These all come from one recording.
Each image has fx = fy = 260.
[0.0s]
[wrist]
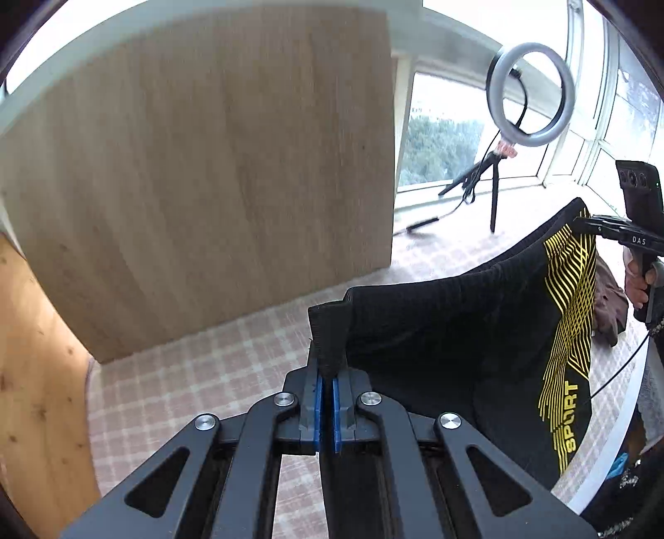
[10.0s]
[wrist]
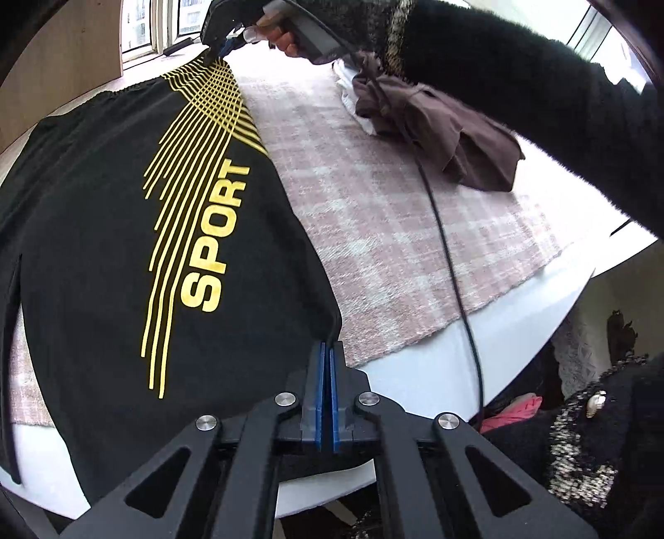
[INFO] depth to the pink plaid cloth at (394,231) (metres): 0.184
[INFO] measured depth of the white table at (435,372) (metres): 0.149
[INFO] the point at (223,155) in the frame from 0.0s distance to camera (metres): 0.234
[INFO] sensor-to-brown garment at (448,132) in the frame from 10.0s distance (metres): 0.196
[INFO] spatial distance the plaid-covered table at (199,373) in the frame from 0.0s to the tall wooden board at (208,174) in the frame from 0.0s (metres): 0.249
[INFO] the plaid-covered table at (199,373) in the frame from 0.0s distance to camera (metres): 0.292
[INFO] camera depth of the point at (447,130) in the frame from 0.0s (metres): 0.481
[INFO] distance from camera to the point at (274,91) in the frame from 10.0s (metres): 0.238
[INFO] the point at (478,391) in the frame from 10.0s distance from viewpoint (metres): 0.150
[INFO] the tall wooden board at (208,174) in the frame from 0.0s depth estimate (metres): 0.238
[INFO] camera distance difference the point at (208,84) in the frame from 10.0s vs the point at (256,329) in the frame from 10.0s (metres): 0.075
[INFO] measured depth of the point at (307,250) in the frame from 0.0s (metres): 0.345
